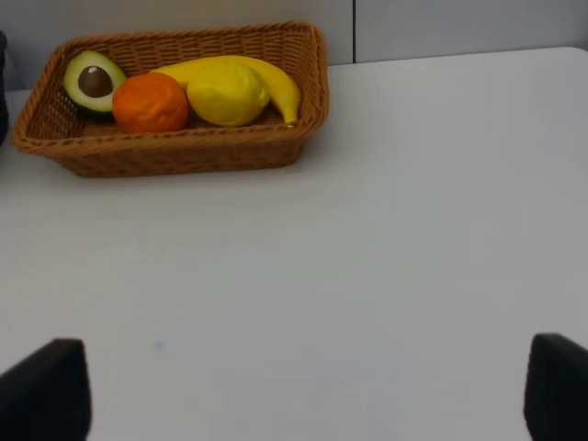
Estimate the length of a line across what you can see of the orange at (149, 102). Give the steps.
Real span ~ 7.3 cm
Endpoints: (112, 104), (187, 101)
Span in pixels = sqrt((187 - 112)**2 + (104 - 101)**2) = 75 px
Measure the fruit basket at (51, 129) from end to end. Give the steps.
Real span ~ 29.6 cm
Endpoints: (20, 114), (328, 91)
Span in pixels = sqrt((328 - 20)**2 + (114 - 91)**2) = 309 px
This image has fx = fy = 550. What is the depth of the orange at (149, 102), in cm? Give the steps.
Distance = focal length * real span / span in pixels = 550 * 7.3 / 75 = 53.5 cm
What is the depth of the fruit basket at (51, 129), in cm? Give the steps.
Distance = focal length * real span / span in pixels = 550 * 29.6 / 309 = 52.7 cm
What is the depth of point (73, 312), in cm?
45.9
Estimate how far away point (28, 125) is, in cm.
52.6
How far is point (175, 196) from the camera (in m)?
0.54
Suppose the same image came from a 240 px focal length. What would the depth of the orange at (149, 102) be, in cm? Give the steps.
Distance = focal length * real span / span in pixels = 240 * 7.3 / 75 = 23.4 cm
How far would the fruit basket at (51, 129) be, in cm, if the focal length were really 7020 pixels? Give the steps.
Distance = focal length * real span / span in pixels = 7020 * 29.6 / 309 = 672.5 cm
